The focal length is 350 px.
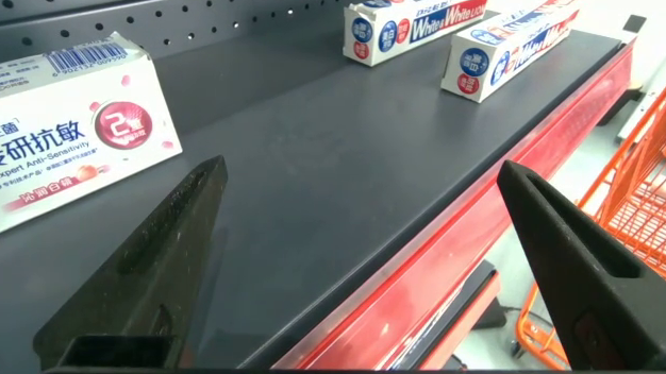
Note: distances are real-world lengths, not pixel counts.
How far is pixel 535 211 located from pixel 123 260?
0.370ft

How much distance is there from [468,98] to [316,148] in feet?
0.451

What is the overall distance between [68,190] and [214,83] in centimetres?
15.4

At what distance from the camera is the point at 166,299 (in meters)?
0.081

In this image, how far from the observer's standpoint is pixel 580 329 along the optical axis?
0.272 ft

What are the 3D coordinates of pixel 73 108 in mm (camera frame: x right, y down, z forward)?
(-134, -41, 179)

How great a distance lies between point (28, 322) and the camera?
0.150 metres

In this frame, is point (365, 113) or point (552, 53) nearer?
point (365, 113)

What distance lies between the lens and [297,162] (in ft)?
0.743

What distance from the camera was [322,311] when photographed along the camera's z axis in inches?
6.05

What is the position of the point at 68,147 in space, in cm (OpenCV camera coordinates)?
(-14.2, -2.1, 18.6)

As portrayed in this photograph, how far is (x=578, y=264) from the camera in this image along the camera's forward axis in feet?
0.277

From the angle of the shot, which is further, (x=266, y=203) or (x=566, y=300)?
(x=266, y=203)

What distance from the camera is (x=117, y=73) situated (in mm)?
186

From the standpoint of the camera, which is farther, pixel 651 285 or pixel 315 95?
pixel 315 95

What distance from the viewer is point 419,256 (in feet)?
0.601

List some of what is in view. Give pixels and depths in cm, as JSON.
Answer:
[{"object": "shelf", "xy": [346, 175], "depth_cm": 21.6}, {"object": "back long box", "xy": [414, 21], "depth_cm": 33.5}]

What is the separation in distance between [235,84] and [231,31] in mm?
127
